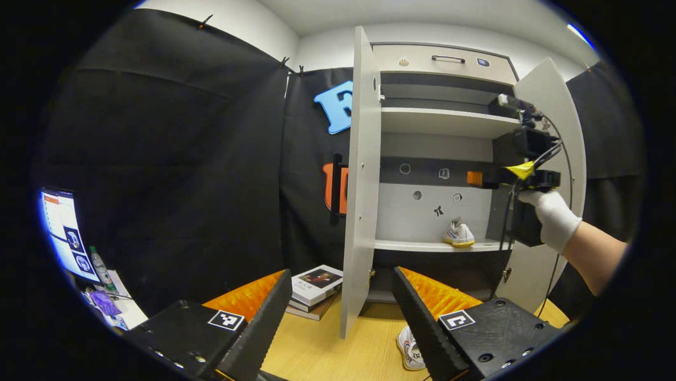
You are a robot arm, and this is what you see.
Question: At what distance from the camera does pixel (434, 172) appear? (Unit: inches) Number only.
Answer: 18.2

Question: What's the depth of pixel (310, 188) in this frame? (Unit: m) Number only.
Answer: 0.947

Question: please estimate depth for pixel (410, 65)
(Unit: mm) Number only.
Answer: 306

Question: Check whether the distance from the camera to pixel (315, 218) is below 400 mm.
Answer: No

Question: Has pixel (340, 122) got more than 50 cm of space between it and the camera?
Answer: Yes

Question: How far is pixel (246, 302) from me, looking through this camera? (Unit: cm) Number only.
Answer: 8.5

